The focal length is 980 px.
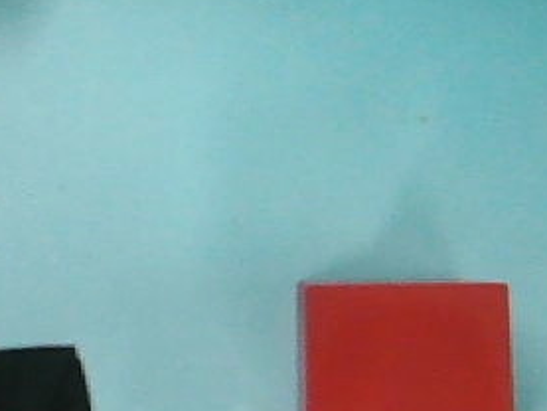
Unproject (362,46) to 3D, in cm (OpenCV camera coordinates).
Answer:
(2.0, -3.5, 21.2)

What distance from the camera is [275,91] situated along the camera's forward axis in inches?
8.30

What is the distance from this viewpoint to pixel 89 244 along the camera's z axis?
0.677 feet

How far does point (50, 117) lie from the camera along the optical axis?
0.208 meters

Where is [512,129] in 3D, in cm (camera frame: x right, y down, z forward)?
(5.3, -1.7, 21.2)

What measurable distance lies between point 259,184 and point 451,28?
0.181 ft

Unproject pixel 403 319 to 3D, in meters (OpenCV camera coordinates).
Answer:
(0.023, 0.020, 0.172)

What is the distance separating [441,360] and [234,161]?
2.55 inches

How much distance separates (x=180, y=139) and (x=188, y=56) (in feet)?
0.060

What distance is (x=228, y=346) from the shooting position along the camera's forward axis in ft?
0.676

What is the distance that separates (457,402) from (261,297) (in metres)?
0.052

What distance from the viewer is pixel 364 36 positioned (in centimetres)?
21.3

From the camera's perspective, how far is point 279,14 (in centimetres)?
21.2

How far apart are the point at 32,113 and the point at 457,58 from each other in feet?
0.304

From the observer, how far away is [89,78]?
0.686 feet

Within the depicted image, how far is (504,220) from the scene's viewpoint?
0.210 meters

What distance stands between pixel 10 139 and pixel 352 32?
0.251ft

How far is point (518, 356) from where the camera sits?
0.208 meters
